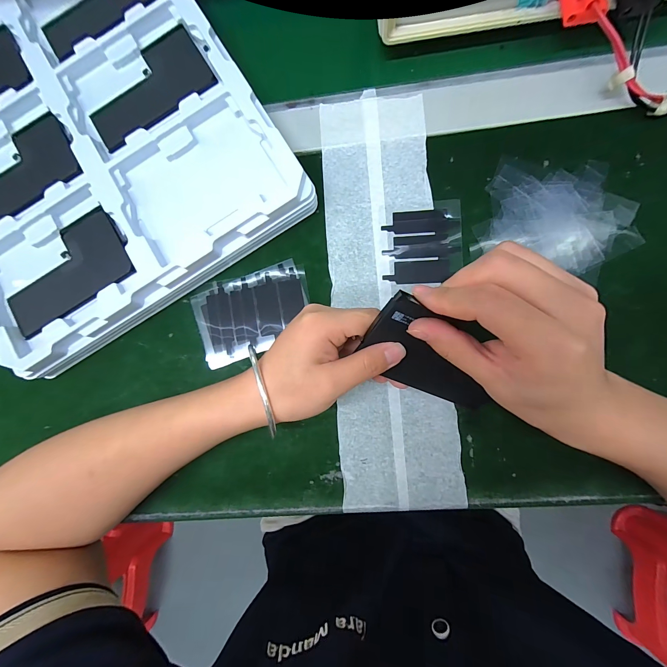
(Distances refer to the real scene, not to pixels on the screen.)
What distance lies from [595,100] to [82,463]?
0.460m

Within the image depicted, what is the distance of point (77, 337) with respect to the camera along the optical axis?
24.3cm

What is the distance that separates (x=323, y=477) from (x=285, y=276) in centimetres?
16.6

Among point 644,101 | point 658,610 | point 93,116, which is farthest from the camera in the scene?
point 658,610

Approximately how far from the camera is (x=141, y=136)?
247 millimetres

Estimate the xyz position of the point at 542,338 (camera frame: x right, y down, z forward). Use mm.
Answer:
(89, 2, 128)

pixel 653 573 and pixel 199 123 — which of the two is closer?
pixel 199 123

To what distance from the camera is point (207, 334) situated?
0.253 m

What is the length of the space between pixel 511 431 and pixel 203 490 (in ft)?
0.806

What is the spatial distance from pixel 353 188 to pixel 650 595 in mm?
1201

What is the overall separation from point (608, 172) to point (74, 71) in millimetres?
452

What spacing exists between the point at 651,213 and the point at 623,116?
81 mm

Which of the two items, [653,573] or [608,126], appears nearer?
[608,126]

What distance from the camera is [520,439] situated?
22.4 cm

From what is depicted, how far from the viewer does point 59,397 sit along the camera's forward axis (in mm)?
267

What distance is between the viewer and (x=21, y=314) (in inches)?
10.00

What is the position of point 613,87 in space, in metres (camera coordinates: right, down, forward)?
(0.215, -0.188, 0.229)

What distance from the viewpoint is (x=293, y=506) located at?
23.5 centimetres

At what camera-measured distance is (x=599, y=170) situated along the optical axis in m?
0.237

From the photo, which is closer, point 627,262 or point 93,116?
point 627,262

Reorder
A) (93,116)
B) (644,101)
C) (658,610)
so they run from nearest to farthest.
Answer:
1. (644,101)
2. (93,116)
3. (658,610)

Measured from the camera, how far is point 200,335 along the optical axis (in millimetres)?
253

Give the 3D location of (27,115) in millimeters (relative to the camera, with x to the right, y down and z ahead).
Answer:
(-269, -192, 263)
